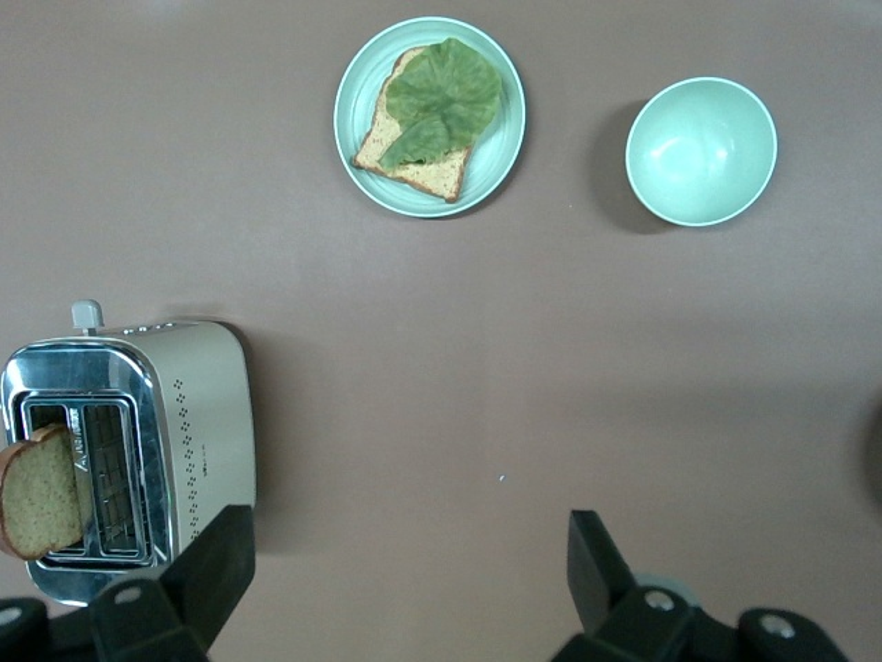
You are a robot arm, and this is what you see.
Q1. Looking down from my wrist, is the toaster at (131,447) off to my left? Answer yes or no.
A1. Yes.

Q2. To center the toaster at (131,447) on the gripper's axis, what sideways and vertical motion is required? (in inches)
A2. Shift 10.5 inches to the left and 2.4 inches down.

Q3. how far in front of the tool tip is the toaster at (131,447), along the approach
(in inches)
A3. I'd say 11.7 inches.

